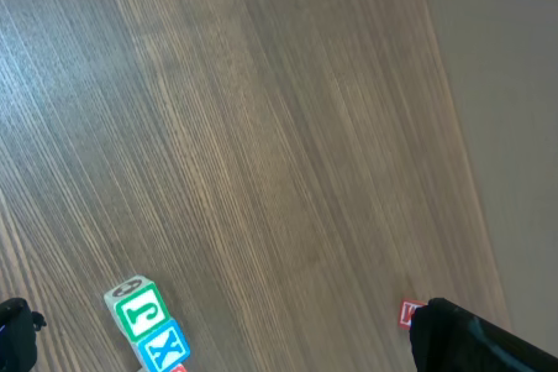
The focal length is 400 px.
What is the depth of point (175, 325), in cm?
26.9
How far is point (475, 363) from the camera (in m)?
0.08
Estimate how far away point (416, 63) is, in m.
0.47
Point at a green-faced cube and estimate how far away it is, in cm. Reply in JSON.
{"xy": [132, 299], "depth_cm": 25.6}
